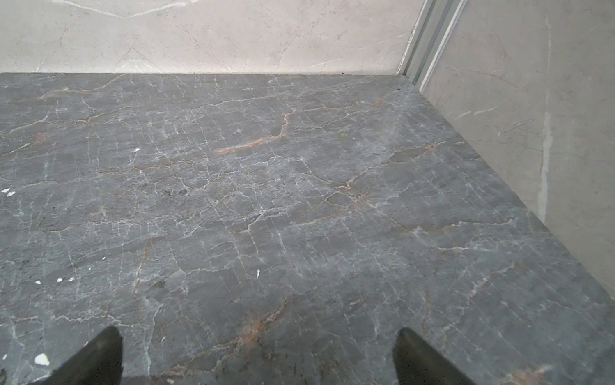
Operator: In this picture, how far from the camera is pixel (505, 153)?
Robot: 39.0 centimetres
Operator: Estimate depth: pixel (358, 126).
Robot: 35.0 centimetres
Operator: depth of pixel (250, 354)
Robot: 16.8 centimetres
